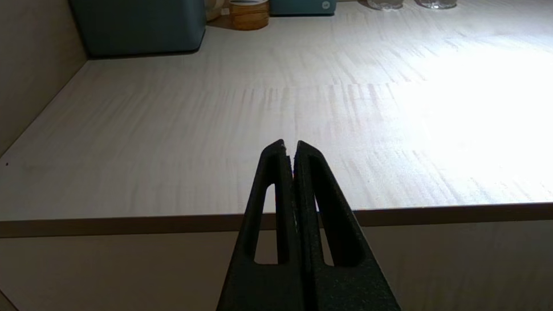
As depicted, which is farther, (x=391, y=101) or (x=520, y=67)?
(x=520, y=67)

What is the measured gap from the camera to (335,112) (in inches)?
15.73

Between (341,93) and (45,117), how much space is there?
343mm

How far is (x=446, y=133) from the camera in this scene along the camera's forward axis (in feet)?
1.20

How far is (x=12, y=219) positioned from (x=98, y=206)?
0.227 feet

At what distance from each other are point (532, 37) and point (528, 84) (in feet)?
0.52

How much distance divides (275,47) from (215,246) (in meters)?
0.34

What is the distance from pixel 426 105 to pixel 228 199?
244 mm

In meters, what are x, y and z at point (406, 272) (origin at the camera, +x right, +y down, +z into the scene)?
(0.117, 0.107, 0.335)

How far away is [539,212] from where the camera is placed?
29.6 cm

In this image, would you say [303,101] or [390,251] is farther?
[303,101]

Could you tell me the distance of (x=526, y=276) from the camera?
347 mm

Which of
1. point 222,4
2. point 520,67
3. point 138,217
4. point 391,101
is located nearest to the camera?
point 138,217

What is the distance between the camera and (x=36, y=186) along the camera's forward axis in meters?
0.32

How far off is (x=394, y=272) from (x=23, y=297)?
14.19 inches

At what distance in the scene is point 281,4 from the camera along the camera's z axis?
0.64 metres

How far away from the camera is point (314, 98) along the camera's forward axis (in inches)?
16.72

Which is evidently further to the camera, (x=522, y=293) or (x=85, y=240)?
(x=522, y=293)

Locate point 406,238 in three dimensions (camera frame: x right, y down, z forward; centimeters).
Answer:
(10.7, 6.9, 30.8)

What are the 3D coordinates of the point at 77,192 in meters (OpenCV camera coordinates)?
(-0.174, 0.032, 0.312)

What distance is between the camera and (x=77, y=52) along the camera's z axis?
19.75 inches

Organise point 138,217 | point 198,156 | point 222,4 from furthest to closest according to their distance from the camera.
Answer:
point 222,4 → point 198,156 → point 138,217

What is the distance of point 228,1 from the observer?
642 mm
